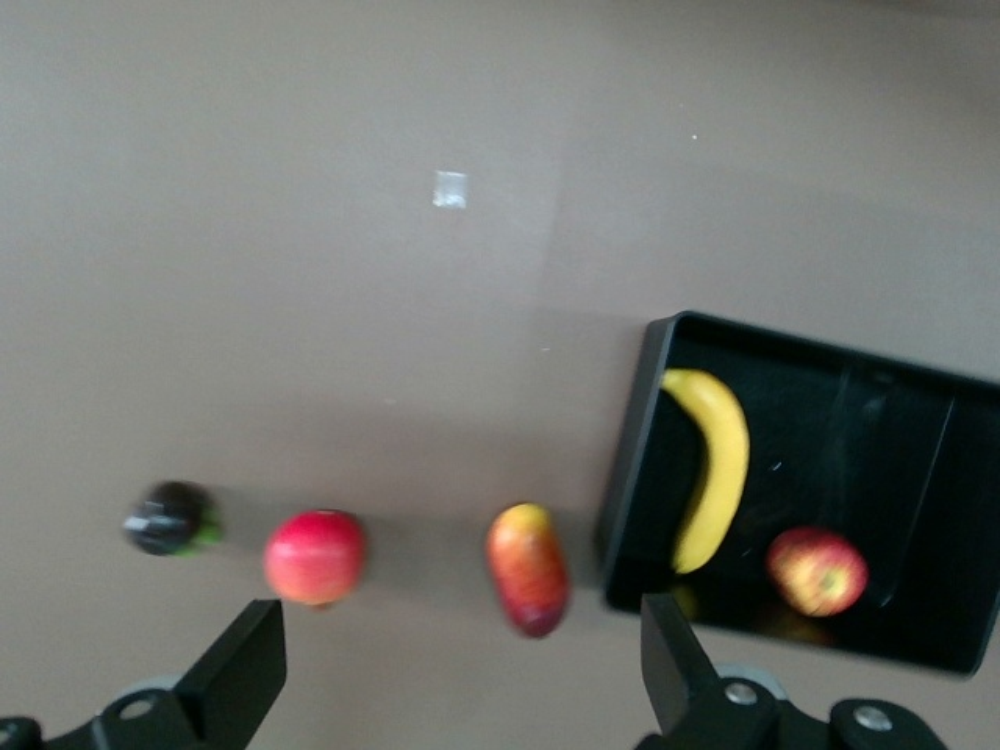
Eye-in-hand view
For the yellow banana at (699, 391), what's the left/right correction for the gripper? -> Right by 7 inches
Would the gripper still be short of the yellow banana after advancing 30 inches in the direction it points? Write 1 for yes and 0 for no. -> 0
